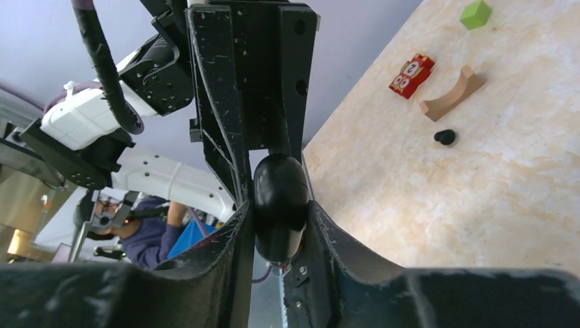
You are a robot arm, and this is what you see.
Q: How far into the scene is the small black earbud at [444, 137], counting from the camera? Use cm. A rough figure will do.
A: About 37 cm from the camera.
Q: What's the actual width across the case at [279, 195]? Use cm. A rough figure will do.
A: roughly 2 cm
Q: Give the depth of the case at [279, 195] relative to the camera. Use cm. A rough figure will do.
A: It's roughly 13 cm from the lens.
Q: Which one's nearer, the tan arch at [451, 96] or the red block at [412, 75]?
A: The nearer one is the tan arch.
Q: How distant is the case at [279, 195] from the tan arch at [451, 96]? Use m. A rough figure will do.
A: The distance is about 0.37 m.
